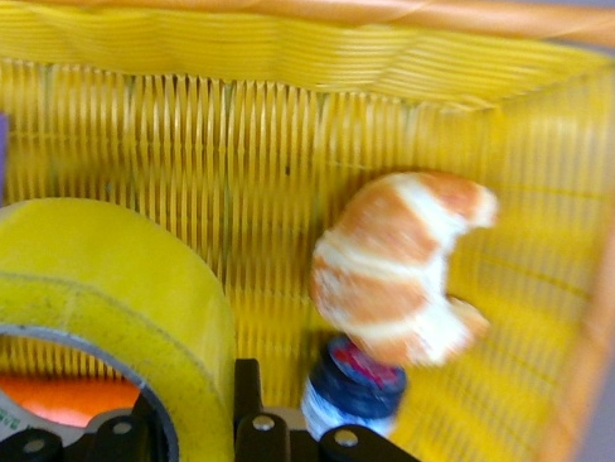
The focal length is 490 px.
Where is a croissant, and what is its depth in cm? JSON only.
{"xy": [398, 261], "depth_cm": 20.8}
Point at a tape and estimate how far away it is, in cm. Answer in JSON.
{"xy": [72, 282], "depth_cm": 10.5}
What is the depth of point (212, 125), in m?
0.24
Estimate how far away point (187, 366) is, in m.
0.11
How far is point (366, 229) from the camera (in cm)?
21.3
